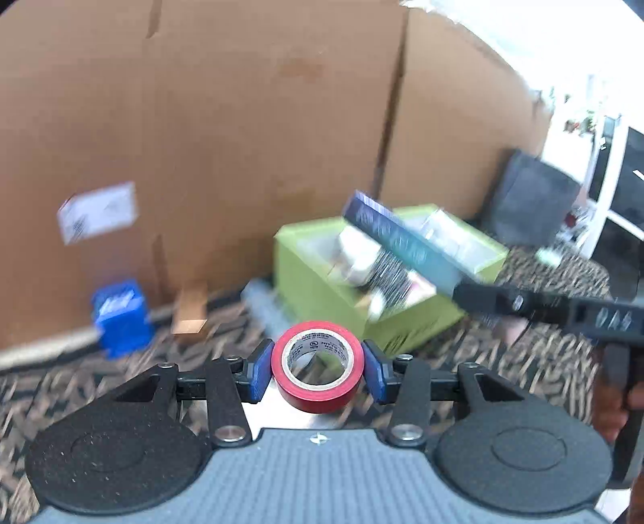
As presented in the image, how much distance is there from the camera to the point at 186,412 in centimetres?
22.2

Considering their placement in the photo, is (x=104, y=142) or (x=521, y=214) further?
(x=521, y=214)

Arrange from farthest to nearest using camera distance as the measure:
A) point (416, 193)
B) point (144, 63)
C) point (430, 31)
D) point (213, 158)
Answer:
point (416, 193)
point (430, 31)
point (213, 158)
point (144, 63)

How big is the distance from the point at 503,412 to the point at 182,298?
0.335 meters

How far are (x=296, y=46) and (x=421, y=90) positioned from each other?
0.235 m

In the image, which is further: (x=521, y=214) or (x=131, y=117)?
(x=521, y=214)

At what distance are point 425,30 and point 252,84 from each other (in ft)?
1.022

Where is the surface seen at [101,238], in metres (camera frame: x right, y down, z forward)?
(-0.226, -0.034, 0.251)

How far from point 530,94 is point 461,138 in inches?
17.93

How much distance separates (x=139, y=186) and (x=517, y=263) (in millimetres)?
712

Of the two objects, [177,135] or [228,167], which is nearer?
[177,135]

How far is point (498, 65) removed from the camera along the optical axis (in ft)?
1.544

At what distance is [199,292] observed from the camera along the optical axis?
337 millimetres

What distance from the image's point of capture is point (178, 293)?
0.344m

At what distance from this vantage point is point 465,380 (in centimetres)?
8.2

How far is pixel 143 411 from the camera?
61mm

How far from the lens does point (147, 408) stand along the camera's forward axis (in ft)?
0.204

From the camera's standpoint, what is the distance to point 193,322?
0.291 meters

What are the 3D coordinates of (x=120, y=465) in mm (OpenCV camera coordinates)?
(-40, 40, 41)

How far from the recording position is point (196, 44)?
0.208 meters

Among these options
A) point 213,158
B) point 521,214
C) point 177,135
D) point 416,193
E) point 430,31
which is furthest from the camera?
point 521,214

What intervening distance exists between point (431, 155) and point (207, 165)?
40.1 centimetres

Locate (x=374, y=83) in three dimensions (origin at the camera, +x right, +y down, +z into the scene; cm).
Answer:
(8.0, -26.5, 35.5)
